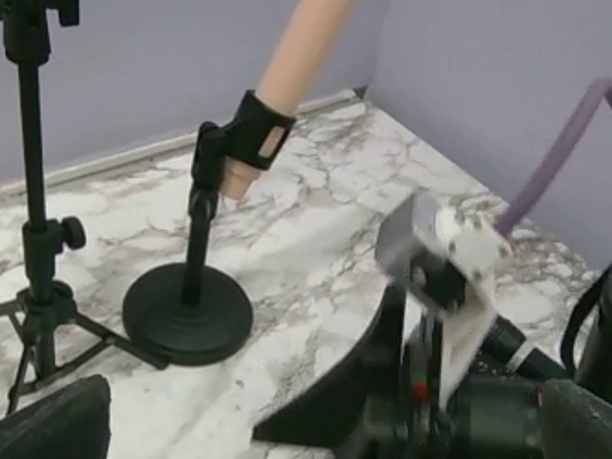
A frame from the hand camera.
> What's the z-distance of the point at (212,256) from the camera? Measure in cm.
around 71.0 centimeters
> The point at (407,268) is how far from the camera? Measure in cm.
around 27.8 centimeters
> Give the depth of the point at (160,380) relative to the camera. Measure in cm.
around 58.3 centimeters
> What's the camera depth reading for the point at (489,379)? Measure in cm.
around 32.2 centimeters
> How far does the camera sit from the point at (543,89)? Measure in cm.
around 85.6 centimeters
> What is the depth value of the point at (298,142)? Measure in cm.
around 89.9 centimeters
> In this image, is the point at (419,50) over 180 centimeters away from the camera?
no
